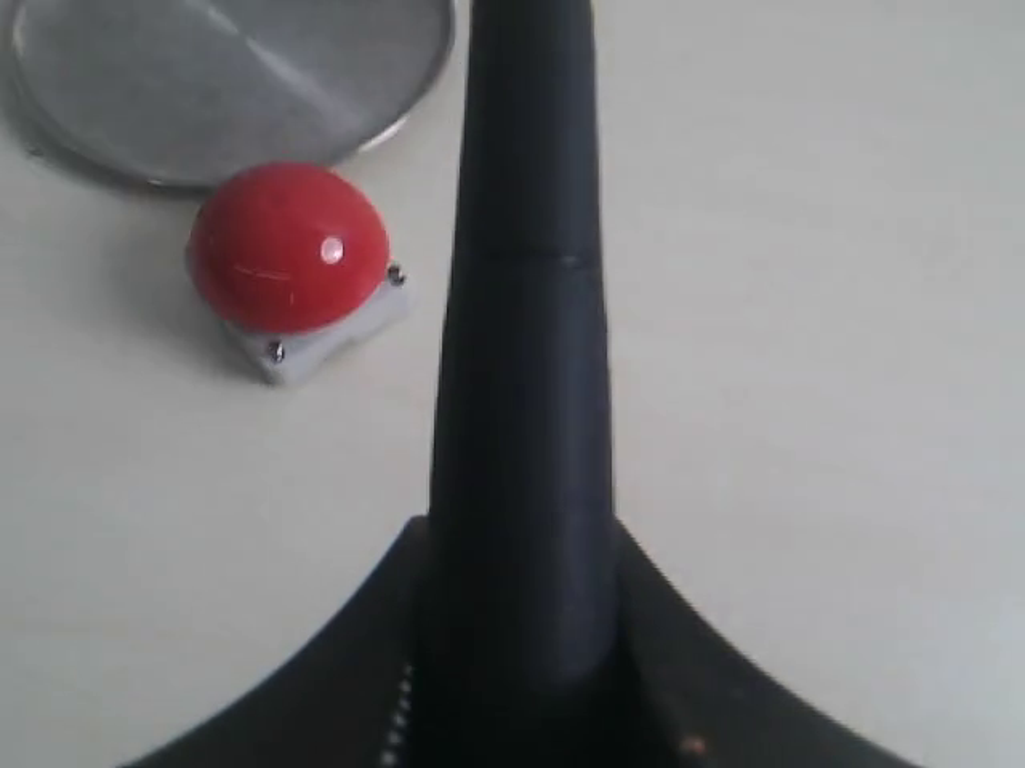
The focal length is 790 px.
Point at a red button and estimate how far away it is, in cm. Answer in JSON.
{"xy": [290, 240], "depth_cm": 34.5}
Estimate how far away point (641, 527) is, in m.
0.364
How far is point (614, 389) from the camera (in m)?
0.395
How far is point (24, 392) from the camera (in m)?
0.377
